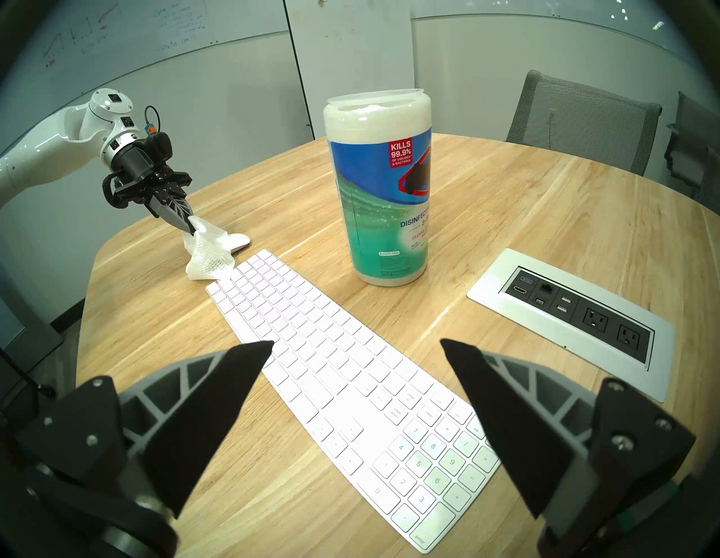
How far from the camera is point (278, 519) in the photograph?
18.5cm

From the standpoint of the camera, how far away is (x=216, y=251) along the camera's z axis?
0.43 metres

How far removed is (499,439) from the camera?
7.2cm

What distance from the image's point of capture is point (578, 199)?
1.499 ft

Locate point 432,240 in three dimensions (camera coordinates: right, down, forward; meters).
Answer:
(0.120, -0.051, 0.423)

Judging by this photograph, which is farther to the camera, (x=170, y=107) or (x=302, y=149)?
(x=170, y=107)

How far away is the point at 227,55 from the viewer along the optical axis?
4.954 feet

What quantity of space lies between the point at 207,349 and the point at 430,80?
9.433ft

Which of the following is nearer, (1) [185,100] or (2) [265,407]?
(2) [265,407]

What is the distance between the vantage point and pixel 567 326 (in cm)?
27.5

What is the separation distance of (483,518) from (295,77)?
241.3cm

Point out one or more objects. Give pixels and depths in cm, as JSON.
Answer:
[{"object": "mouse", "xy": [238, 241], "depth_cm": 47.4}]

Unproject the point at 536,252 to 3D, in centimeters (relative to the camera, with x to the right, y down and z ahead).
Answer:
(26.0, -2.8, 37.0)

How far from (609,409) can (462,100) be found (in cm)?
284.0

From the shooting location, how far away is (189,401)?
0.212 ft

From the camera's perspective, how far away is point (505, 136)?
2172 millimetres

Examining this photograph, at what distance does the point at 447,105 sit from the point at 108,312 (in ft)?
9.31
